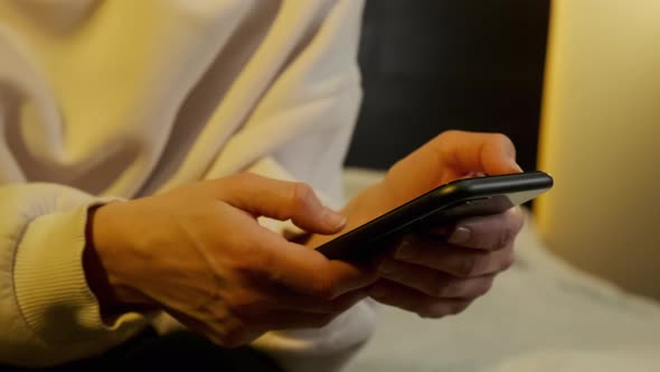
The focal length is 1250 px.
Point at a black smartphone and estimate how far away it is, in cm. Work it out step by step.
Location: (440, 212)
Endpoints: (319, 250), (549, 176)
Apparent size = sqrt((549 - 319)^2 + (250 - 176)^2) = 242 px
True size: about 11.1 cm
Distance from the camera = focal length * true size / apparent size = 1250 * 11.1 / 242 = 57.3 cm
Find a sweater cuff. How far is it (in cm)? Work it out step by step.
Location: (60, 280)
Endpoints: (41, 215), (78, 341)
Apparent size = sqrt((78 - 41)^2 + (341 - 215)^2) = 131 px
True size: about 7.0 cm
Distance from the camera = focal length * true size / apparent size = 1250 * 7.0 / 131 = 66.8 cm
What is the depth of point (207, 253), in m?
0.626
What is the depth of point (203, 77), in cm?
78.5
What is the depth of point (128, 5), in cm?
74.2
